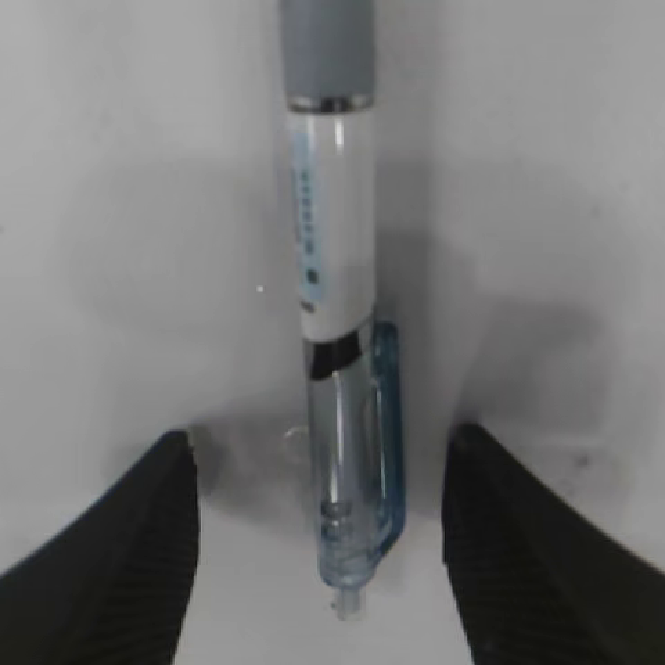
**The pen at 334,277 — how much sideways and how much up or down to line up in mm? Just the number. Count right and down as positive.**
(2, -37)

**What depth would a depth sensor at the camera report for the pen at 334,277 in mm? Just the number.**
97

